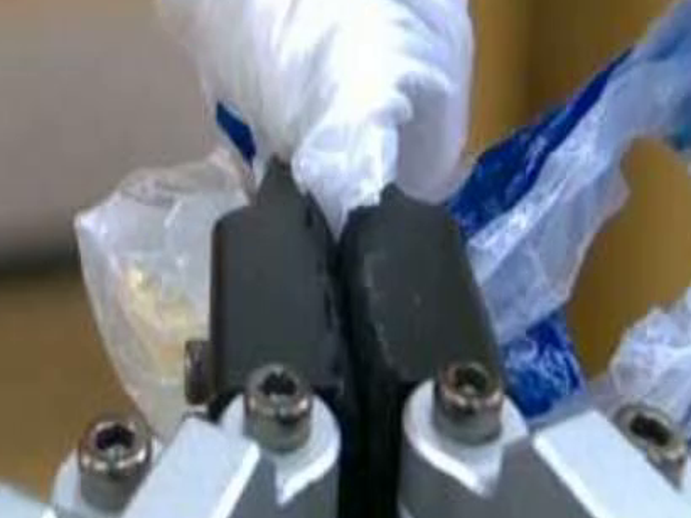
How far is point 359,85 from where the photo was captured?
136 millimetres

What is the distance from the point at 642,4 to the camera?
0.450 metres

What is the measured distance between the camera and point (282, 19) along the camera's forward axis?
14.2 cm

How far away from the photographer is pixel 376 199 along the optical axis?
5.16 inches

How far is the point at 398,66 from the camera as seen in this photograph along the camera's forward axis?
0.455 feet

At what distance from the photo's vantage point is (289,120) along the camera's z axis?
142mm
